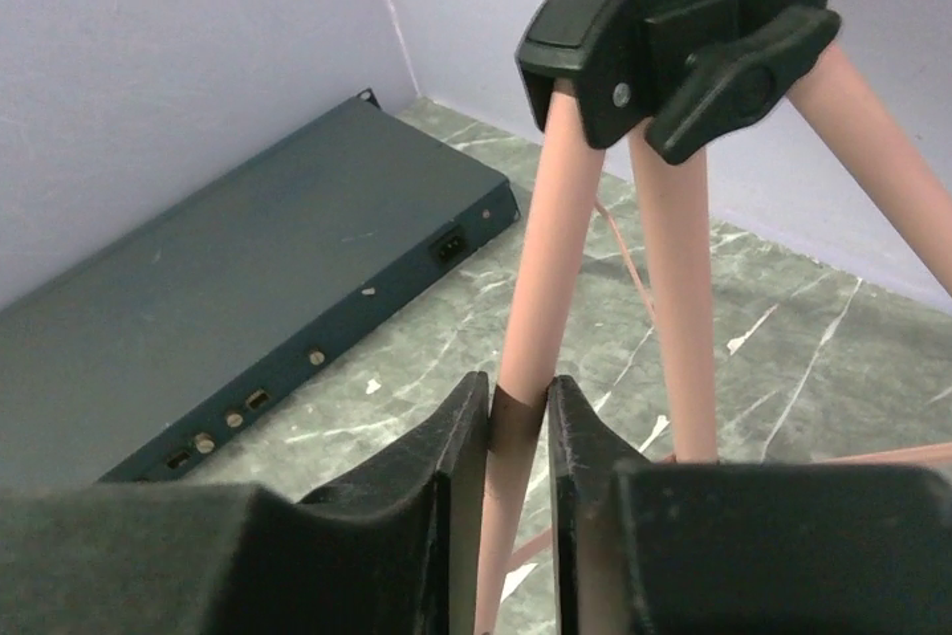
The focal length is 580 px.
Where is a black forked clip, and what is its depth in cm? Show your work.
Position in the image: (692, 64)
Edge pixels: (524, 81), (794, 81)
Span in the image = 794 - 524 = 270 px
True span: about 5.4 cm
Distance = focal length * true span / span in the image = 580 * 5.4 / 270 = 11.6 cm
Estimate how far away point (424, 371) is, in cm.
41.3
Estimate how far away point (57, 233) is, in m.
0.539
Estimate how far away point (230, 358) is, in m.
0.405
